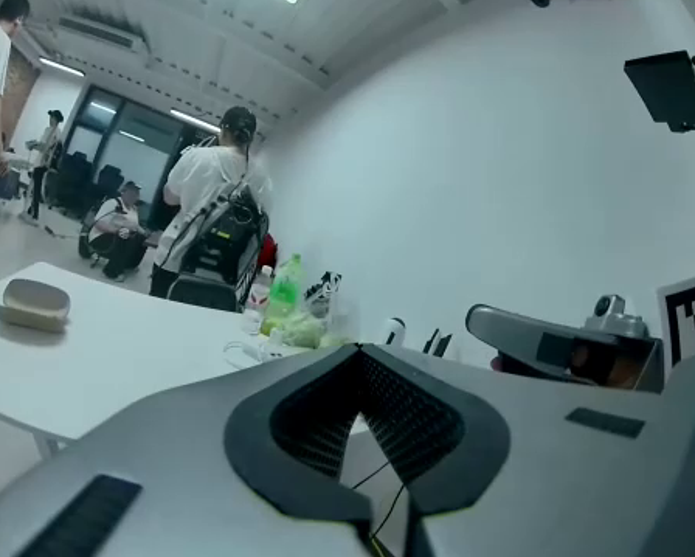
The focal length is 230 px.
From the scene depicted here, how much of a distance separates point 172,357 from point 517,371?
649mm

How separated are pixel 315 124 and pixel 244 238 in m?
1.663

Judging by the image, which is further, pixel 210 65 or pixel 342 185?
pixel 210 65

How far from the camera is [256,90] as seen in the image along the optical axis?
2567 mm

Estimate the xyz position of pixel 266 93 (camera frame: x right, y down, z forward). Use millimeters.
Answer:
(-1204, -2562, 2613)

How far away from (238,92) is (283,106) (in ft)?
2.512

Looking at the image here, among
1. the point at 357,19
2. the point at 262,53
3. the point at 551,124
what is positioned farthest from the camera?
the point at 262,53

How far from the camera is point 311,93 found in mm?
2391

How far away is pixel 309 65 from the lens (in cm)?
186.2

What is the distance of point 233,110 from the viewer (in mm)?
894

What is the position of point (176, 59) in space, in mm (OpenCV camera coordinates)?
(-2472, -2878, 1978)

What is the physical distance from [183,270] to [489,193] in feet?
4.143

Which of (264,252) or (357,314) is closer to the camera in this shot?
(357,314)

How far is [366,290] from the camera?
3.400ft

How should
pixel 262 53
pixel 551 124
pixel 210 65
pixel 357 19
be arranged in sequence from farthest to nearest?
pixel 210 65
pixel 262 53
pixel 357 19
pixel 551 124

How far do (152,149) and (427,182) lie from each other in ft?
16.557

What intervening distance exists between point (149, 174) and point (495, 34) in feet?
17.362

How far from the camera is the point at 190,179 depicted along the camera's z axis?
2.841 ft

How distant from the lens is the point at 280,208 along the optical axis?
2162mm

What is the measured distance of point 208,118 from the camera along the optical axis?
10.924ft

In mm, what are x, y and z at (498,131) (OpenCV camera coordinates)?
(534, -497, 627)

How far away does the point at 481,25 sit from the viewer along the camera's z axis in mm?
654

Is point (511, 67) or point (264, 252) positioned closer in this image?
point (511, 67)
